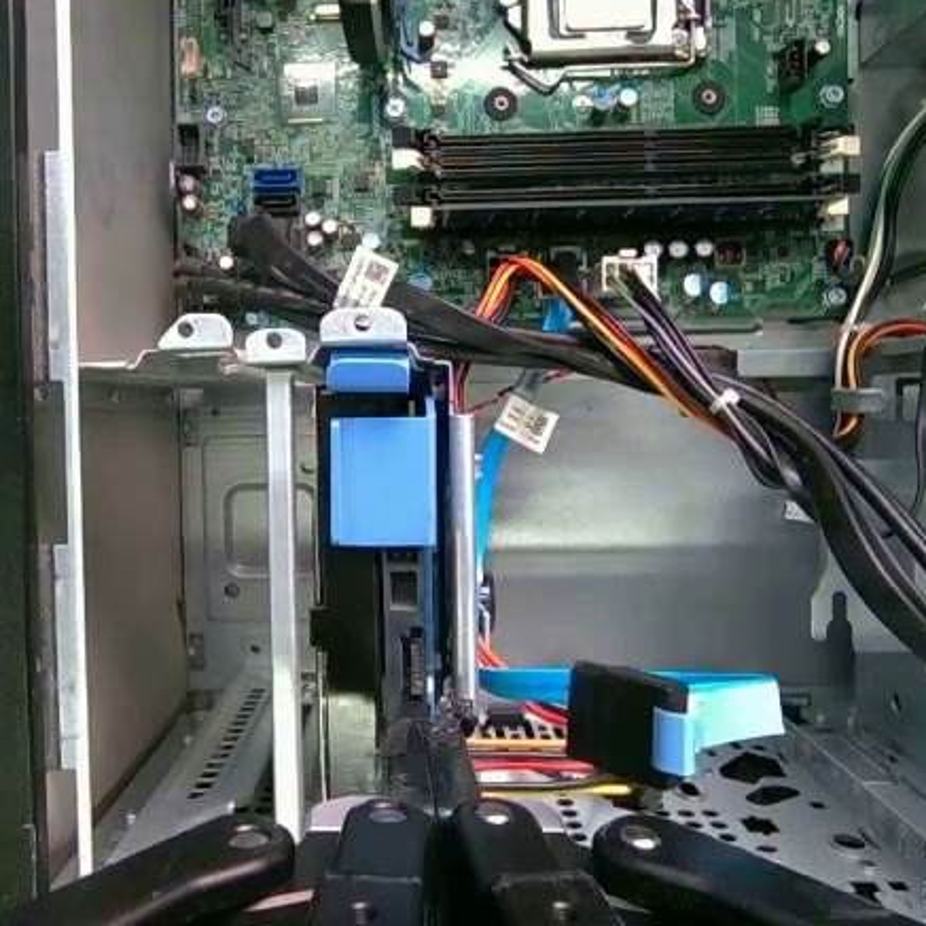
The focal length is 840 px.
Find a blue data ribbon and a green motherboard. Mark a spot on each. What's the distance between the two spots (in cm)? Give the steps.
Blue data ribbon: pixel (734, 708), depth: about 12.2 cm
Green motherboard: pixel (272, 94), depth: about 30.8 cm
Gap in the image plane: about 18.7 cm
Depth gap = 30.8 - 12.2 = 18.6 cm
Total distance = sqrt(gap in the image plane^2 + depth gap^2) = sqrt(18.7^2 + 18.6^2) = 26.4 cm
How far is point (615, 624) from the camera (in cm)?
32.3
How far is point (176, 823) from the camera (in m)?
0.206
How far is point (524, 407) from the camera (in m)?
0.268
